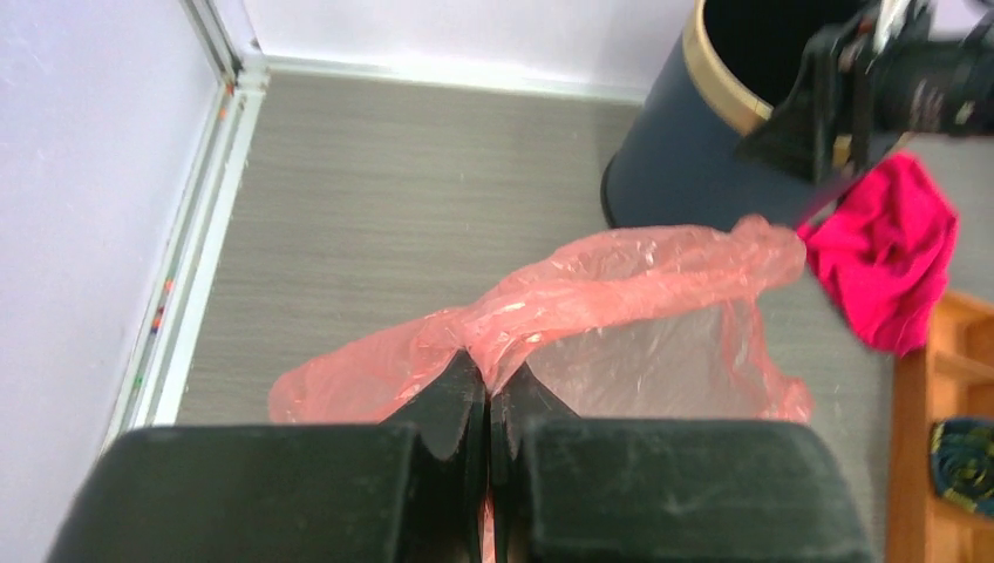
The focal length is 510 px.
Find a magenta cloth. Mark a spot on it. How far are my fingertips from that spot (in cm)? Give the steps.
Where the fingertips would meet: pixel (488, 345), depth ≈ 14.9 cm
Magenta cloth: pixel (882, 245), depth ≈ 63.8 cm
Ahead = object depth - fingertip depth = 63.8 - 14.9 = 48.9 cm
Right of the fingertips ≈ 49.4 cm
Down from the fingertips ≈ -6.8 cm
Distance = √(ahead² + right² + down²) = √(48.9² + 49.4² + (-6.8)²) = 69.8 cm
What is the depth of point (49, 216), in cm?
43.7
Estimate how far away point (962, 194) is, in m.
0.736
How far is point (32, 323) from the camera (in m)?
0.427
